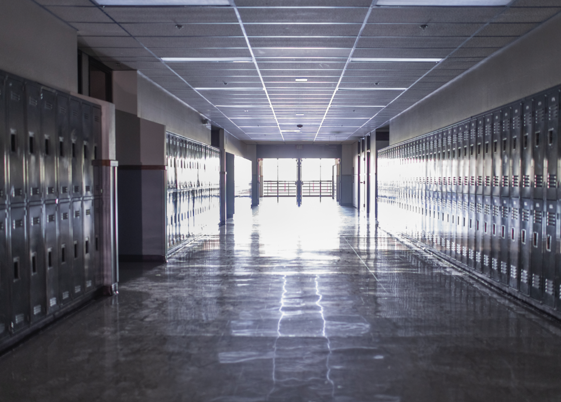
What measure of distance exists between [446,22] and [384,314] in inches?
124

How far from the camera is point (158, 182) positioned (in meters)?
7.40

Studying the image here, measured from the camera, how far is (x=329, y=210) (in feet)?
60.6

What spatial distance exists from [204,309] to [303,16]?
126 inches

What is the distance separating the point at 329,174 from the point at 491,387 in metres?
26.5

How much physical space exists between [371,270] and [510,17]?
3657 millimetres

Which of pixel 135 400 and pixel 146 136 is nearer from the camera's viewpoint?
pixel 135 400

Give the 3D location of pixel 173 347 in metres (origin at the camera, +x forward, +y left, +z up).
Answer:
(3.62, 0.86, -1.17)

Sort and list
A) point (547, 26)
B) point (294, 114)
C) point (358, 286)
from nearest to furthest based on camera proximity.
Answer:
point (547, 26)
point (358, 286)
point (294, 114)

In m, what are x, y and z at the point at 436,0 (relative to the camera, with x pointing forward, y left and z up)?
(4.30, -1.48, 1.91)

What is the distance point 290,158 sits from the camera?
22.5 meters

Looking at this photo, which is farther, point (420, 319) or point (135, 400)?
point (420, 319)

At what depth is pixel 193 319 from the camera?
4359mm

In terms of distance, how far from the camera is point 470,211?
21.3ft

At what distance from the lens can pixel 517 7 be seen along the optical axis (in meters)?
4.38

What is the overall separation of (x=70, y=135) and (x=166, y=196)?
302 centimetres

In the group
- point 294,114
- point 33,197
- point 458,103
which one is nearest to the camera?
point 33,197

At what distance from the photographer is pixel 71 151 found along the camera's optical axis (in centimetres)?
461

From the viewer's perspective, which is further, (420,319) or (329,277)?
(329,277)

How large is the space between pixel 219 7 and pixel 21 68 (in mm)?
1924

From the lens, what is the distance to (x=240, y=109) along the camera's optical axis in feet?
35.7

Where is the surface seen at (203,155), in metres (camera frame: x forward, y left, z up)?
(10.70, 1.82, 1.08)

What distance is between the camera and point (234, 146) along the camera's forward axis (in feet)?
58.4
